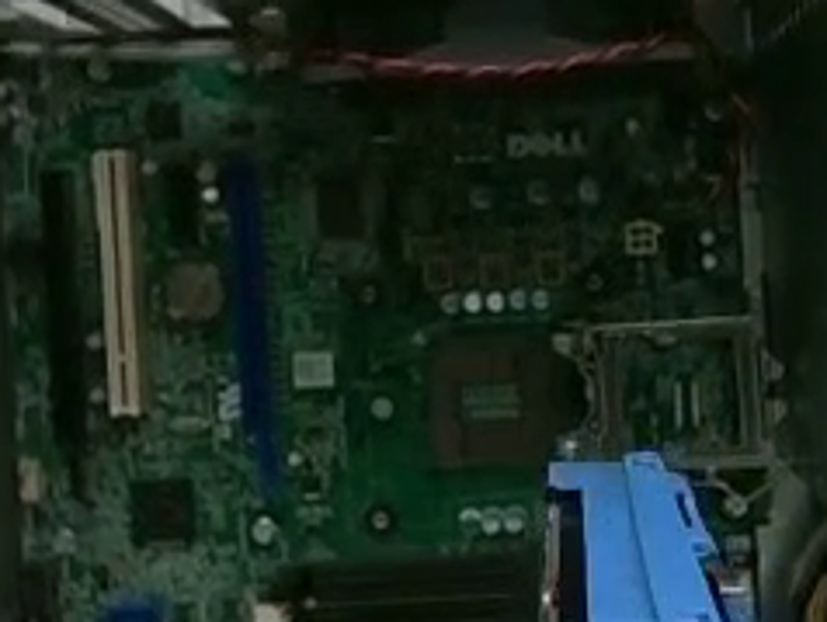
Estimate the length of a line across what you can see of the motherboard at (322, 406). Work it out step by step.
Physical span ≈ 24.5 cm
Edges: (20, 418), (770, 390)
Span in the image = √((770 - 20)² + (418 - 390)²) = 751 px
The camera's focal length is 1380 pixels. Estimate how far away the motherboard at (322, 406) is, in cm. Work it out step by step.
Distance from the camera = focal length · physical span / span in the image = 1380 · 24.5 / 751 = 45.0 cm
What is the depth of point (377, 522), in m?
0.455
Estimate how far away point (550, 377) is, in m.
0.455
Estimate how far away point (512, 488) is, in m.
0.456
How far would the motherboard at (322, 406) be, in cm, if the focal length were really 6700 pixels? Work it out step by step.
Distance from the camera = focal length · physical span / span in the image = 6700 · 24.5 / 751 = 218.6 cm
